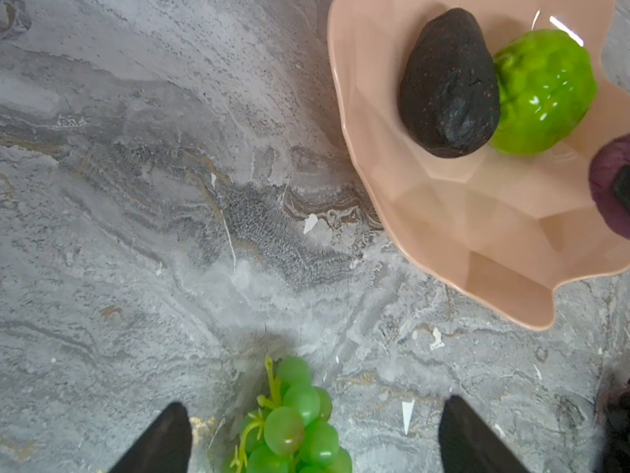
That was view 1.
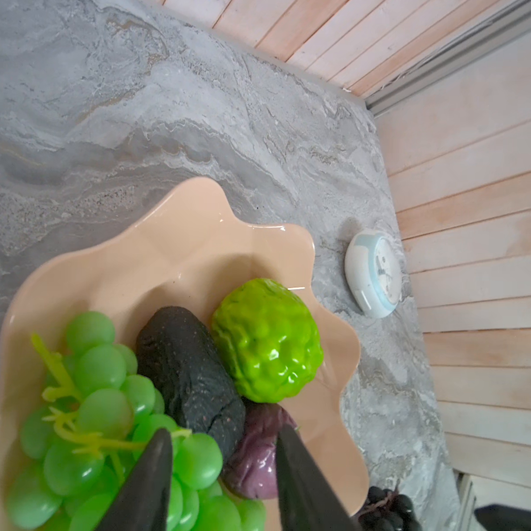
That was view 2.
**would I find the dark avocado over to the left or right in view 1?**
right

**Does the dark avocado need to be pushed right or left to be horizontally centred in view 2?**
right

